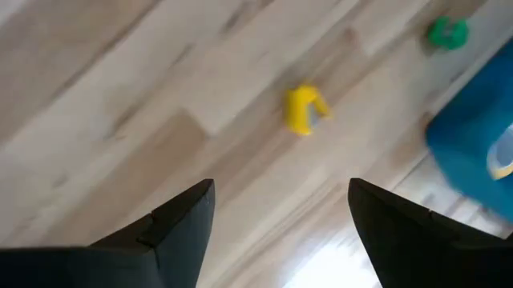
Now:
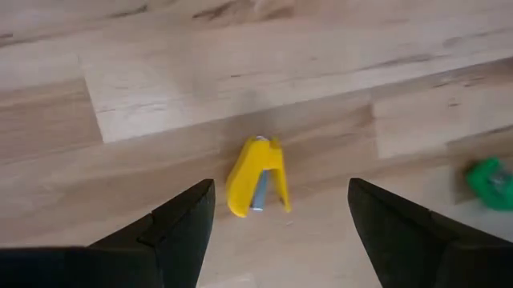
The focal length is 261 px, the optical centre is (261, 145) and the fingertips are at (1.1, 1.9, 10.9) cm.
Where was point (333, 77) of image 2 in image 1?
[321, 21]
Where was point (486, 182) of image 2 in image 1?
[442, 34]
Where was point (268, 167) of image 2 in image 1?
[310, 99]
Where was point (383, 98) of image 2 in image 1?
[357, 15]
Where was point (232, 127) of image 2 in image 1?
[277, 86]
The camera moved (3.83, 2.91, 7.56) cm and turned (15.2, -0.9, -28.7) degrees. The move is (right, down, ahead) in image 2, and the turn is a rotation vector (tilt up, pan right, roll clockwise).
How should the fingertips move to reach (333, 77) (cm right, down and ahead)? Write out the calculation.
Same point in image 1: (321, 21)
Lens distortion: small
Without the rotation = (321, 21) rotated by (-15.2, 0.9, 28.7) degrees = (354, 136)
Disparity in y = 136 - 77 = 59 px
Pixels from centre = 136 - 145 = -9 px
Depth = (focal length * move down - pixels from centre * move ahead) / disparity = (261 * 2.91 - (-9) * 7.56) / 59 = (759.51 - (-68.04)) / 59 = 827.55 / 59 = 14.0 cm
Right of the camera = (x - centre x) * depth / focal length = (333 - 261) * 14.0 / 261 = 3.9 cm
Down from the camera = (y - centre y) * depth / focal length = (77 - 145) * 14.0 / 261 = -3.6 cm
Offset = (right, down, depth) - fingertips = (3.9, -3.6, 14.0) - (1.1, 1.9, 10.9) = (2.8, -5.5, 3.1) cm
Is that point where the fingertips would close? no
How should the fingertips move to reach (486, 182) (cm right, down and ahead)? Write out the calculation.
Same point in image 1: (442, 34)
Lens distortion: small
Without the rotation = (442, 34) rotated by (-15.2, 0.9, 28.7) degrees = (457, 203)
Disparity in x = 457 - 486 = -29 px
Pixels from centre = 457 - 261 = 196 px
Depth = (focal length * move right - pixels from centre * move ahead) / disparity = (261 * 3.83 - 196 * 7.56) / (-29) = (999.63 - 1481.76) / (-29) = -482.13 / (-29) = 16.6 cm
Right of the camera: about 14.5 cm
Down from the camera: about 2.4 cm
Offset = (right, down, depth) - fingertips = (14.5, 2.4, 16.6) - (1.1, 1.9, 10.9) = (13.4, 0.5, 5.7) cm
Is that point where the fingertips would close? no
